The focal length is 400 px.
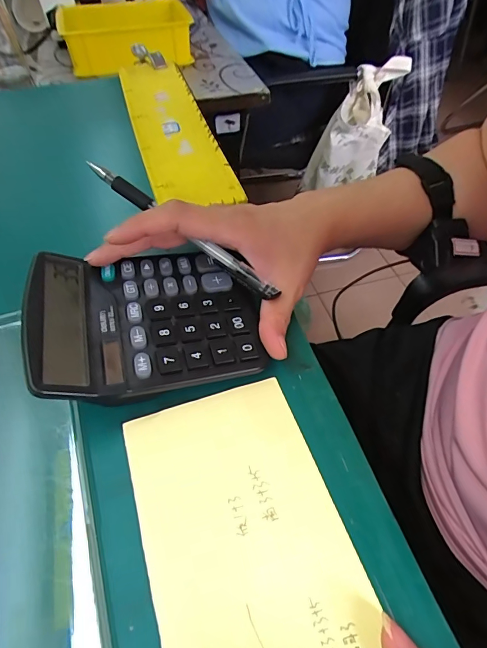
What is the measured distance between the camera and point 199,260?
1.021 feet

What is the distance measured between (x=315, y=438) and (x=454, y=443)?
139 millimetres

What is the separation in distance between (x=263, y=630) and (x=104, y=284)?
0.226 metres

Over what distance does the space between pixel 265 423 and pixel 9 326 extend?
0.198m

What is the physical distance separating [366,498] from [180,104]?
46.5cm

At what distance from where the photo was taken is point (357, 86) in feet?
3.105

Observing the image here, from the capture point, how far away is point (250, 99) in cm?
72.3

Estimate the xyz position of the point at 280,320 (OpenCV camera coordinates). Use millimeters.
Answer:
(25, -2, 269)

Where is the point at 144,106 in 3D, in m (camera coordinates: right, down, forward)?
(-0.117, -0.257, 0.470)

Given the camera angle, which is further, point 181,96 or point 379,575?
point 181,96

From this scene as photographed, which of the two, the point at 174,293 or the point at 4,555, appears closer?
the point at 4,555

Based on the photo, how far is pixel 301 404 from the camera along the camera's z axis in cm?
25.7

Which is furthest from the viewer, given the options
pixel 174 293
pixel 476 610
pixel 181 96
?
pixel 181 96

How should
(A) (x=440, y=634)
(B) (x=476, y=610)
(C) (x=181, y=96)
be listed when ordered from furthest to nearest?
(C) (x=181, y=96) > (B) (x=476, y=610) > (A) (x=440, y=634)

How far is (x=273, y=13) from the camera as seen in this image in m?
0.906

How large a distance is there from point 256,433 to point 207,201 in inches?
8.75

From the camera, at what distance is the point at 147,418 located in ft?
0.811

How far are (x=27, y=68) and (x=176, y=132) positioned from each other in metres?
0.494

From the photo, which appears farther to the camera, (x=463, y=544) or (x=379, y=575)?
(x=463, y=544)

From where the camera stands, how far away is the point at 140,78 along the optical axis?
0.514 metres

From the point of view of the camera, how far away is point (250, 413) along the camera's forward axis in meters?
0.252

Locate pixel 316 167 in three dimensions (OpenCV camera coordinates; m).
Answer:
(0.199, -0.424, 1.076)

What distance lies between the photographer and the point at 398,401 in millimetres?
425
